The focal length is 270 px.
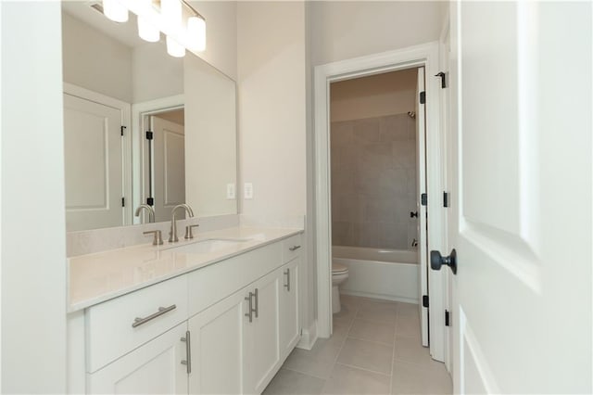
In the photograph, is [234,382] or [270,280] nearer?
[234,382]

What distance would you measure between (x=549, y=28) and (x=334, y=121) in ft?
12.3

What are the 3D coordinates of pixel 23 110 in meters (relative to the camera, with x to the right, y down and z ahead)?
(-0.49, -0.16, 0.48)

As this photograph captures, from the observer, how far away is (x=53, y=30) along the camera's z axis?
0.53m

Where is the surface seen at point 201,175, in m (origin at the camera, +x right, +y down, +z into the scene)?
(-0.66, -0.15, 1.87)

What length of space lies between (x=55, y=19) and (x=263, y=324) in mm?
1337

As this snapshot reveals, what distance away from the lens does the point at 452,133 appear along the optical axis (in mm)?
666

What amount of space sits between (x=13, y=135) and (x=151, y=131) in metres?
1.12

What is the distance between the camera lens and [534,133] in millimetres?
276

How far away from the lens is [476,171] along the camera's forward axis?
1.55ft

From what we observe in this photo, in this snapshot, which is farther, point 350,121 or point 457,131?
point 350,121

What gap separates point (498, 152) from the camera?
36cm

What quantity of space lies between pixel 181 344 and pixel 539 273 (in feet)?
3.18

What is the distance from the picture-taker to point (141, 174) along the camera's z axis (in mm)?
1431

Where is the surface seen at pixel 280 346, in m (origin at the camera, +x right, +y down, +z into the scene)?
(-0.09, 0.84, 1.53)

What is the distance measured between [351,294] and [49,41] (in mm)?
2962

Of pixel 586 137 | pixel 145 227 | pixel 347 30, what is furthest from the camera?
pixel 347 30

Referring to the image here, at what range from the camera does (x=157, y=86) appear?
5.06 ft

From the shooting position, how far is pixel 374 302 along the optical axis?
272cm

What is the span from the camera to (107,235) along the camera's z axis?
1.23 meters

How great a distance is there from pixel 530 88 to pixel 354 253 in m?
3.53

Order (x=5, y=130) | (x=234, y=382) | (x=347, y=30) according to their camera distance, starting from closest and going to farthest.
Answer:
(x=5, y=130) → (x=234, y=382) → (x=347, y=30)

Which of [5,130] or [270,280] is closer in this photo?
[5,130]
